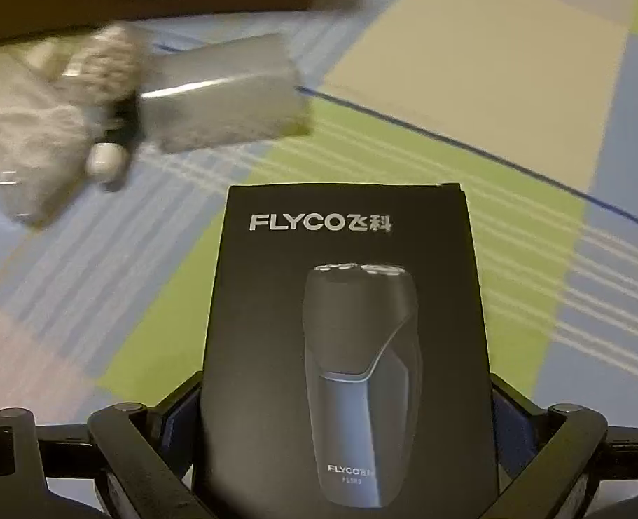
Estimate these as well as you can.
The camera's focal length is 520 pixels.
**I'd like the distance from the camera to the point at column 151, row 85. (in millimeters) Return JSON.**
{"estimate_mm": 227}

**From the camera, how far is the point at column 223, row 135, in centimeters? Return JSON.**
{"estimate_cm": 24.7}

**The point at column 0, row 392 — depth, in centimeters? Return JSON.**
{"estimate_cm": 18.1}

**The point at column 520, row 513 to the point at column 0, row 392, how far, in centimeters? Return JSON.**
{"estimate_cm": 19.9}

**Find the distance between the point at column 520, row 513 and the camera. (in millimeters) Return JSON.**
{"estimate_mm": 61}

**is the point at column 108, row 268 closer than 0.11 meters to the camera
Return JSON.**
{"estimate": false}

